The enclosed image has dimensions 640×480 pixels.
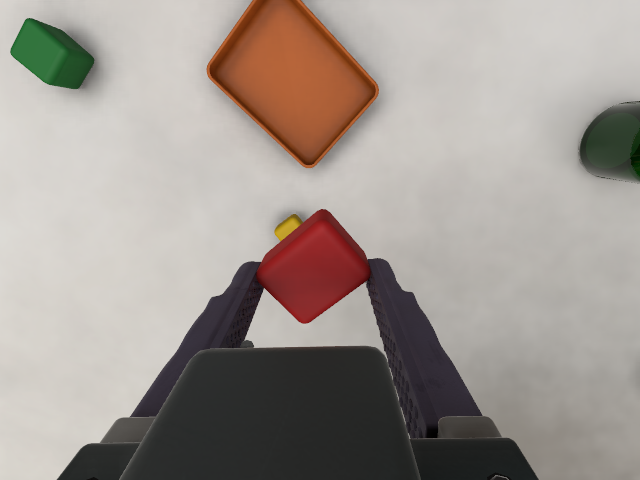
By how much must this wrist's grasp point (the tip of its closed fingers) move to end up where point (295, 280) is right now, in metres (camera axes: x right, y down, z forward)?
(-0.009, 0.001, -0.018)

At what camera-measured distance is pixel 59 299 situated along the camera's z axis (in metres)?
0.377

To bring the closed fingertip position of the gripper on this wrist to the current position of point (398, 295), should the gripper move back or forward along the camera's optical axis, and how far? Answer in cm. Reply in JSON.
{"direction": "back", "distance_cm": 4.3}

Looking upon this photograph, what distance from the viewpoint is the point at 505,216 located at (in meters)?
0.334

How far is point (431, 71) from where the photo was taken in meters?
0.289

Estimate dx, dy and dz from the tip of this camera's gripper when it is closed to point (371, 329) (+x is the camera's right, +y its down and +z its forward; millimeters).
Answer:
(68, 95, 218)

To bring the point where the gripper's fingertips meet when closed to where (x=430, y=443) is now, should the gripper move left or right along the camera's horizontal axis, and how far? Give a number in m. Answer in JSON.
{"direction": "right", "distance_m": 0.023}

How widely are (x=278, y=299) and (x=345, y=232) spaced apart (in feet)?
0.161

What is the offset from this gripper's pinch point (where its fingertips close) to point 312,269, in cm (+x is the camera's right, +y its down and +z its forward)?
(-0.1, -0.4, -2.0)

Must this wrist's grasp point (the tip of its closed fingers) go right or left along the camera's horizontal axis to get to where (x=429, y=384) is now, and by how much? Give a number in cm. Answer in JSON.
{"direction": "right", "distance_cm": 3.2}

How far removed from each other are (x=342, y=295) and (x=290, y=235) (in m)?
0.042

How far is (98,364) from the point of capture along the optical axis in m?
0.410

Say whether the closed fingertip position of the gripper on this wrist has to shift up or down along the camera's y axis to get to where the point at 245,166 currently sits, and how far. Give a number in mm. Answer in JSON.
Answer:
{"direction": "up", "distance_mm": 96}

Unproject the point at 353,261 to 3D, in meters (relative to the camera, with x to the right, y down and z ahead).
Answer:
(0.016, 0.010, 0.146)

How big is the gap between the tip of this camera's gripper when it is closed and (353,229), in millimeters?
181

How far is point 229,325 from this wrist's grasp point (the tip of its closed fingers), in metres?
0.066

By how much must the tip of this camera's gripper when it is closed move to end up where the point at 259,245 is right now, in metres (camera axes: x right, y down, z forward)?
(-0.067, -0.012, 0.182)

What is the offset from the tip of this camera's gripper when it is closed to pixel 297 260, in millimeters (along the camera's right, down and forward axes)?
(-8, -9, -21)

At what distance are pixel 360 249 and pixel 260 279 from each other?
5.5 centimetres

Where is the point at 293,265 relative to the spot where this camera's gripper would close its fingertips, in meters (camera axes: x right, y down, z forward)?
(-0.010, -0.006, -0.021)
